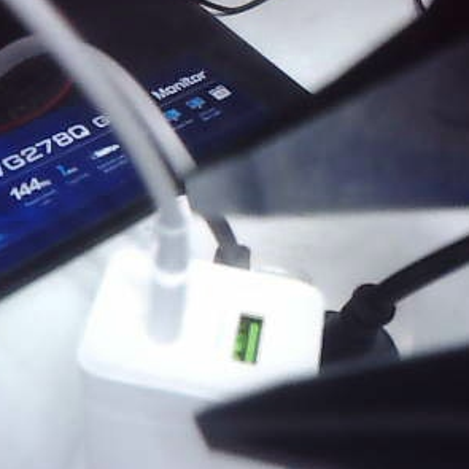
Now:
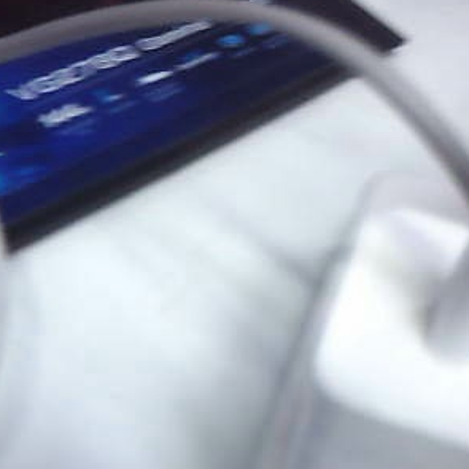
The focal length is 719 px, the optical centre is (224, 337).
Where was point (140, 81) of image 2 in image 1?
[94, 155]
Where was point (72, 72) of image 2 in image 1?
[38, 149]
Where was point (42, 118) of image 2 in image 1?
[14, 191]
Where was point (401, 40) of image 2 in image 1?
hidden
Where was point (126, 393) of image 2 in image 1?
[81, 419]
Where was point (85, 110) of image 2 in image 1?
[47, 183]
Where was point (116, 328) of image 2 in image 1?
[74, 365]
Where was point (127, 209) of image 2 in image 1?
[84, 264]
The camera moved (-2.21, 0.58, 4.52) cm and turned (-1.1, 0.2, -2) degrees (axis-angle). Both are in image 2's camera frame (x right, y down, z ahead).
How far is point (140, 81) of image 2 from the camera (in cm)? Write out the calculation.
In image 1: (94, 155)
Lens distortion: small
Without the rotation = (94, 155) rotated by (1.1, -0.2, 2) degrees = (97, 136)
Parallax in y = 136 - 81 = 55 px
Pixels from centre = 136 - 337 = -201 px
Depth = (focal length * move down - pixels from centre * move ahead) / parallax = (719 * 0.58 - (-201) * 4.52) / 55 = (417.02 - (-908.52)) / 55 = 1325.54 / 55 = 24.1 cm
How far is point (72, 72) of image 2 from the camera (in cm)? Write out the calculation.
In image 1: (38, 149)
Lens distortion: small
Without the rotation = (38, 149) rotated by (1.1, -0.2, 2) degrees = (41, 128)
Parallax in y = 128 - 72 = 56 px
Pixels from centre = 128 - 337 = -209 px
Depth = (focal length * move down - pixels from centre * move ahead) / parallax = (719 * 0.58 - (-209) * 4.52) / 56 = (417.02 - (-944.68)) / 56 = 1361.7 / 56 = 24.3 cm
